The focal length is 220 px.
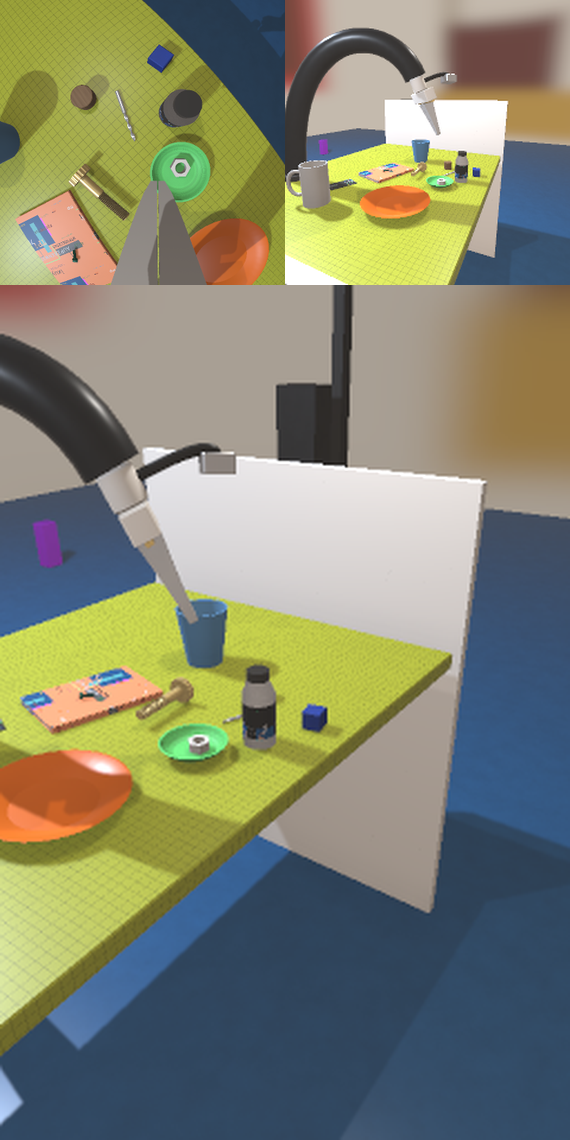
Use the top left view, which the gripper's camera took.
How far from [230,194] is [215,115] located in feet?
0.44

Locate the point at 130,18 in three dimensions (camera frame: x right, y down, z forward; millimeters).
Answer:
(-24, -203, 326)

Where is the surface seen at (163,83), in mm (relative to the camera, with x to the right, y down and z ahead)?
(31, -91, 332)

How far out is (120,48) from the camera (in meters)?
0.33

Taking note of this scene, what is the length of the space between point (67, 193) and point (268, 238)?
1.216 ft

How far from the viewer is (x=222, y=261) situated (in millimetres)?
342

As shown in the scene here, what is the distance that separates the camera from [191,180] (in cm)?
33.5

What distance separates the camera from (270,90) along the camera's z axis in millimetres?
952

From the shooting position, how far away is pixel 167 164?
33.3 cm

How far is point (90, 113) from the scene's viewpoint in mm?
332

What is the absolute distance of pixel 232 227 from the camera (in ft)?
1.09

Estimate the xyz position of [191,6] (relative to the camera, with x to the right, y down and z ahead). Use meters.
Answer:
(0.224, -0.666, 0.928)

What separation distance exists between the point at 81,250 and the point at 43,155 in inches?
6.55

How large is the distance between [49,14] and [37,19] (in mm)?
23

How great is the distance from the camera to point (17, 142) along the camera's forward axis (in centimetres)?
32.1

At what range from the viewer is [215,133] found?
1.105 ft
